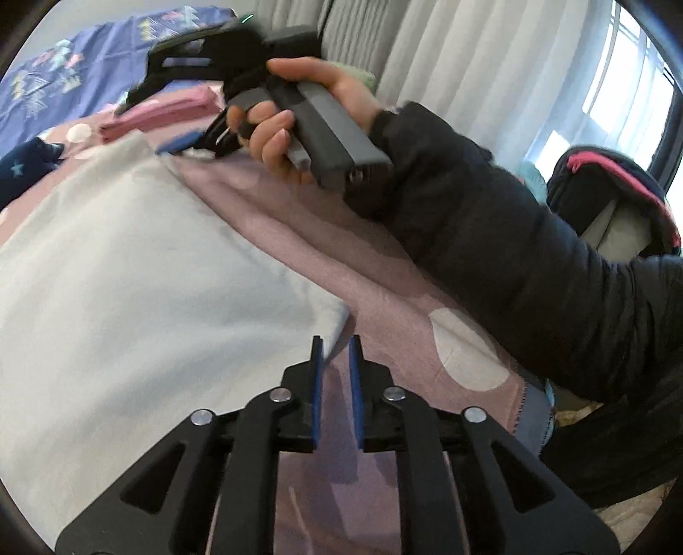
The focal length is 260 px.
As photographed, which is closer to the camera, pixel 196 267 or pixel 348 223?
pixel 196 267

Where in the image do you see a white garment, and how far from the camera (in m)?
[141,273], 0.124 m

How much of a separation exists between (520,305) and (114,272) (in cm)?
24.9

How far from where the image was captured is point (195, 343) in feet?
0.360

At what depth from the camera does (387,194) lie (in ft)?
0.542

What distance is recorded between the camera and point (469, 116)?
2.680ft

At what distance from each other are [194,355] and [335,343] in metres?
0.069

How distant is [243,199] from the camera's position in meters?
0.185

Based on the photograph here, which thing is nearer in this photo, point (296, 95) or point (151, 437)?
point (151, 437)

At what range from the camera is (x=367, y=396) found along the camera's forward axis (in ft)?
0.263

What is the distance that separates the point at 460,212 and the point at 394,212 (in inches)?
1.76

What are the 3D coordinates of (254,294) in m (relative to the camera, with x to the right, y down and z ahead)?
(-0.044, 0.009, 0.134)

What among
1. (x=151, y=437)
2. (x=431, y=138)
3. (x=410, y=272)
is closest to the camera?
(x=151, y=437)

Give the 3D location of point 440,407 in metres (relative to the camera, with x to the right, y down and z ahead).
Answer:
(0.052, 0.066, 0.115)

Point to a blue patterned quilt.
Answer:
[64,90]

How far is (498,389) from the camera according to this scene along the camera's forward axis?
0.127 metres

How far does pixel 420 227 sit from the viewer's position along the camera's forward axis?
160mm

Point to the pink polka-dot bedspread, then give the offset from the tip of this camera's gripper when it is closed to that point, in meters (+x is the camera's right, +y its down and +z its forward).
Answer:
(384,308), offset (0.027, -0.018, 0.017)

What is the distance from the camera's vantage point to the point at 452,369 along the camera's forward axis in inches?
5.16

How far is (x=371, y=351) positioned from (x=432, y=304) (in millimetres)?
58
